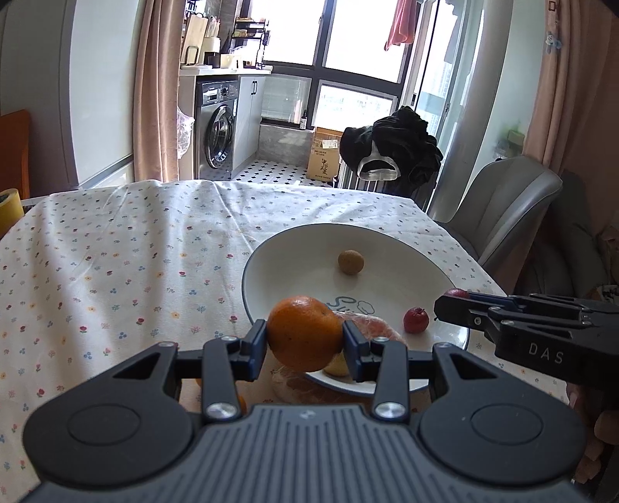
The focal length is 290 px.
[request] Of the two, point (390, 241) and point (366, 78), which is closest to the camera?
[reply] point (390, 241)
[request] Depth reading at point (359, 222)? I need it in centimetres. No need to be exact. Number only.
[reply] 42
[request] Who's farther from the camera here, point (229, 257) or point (402, 236)?
[reply] point (402, 236)
[request] When you look at this picture and think about how far things are from the camera, which would you say is nearer, point (245, 72) or point (82, 111)?
[reply] point (82, 111)
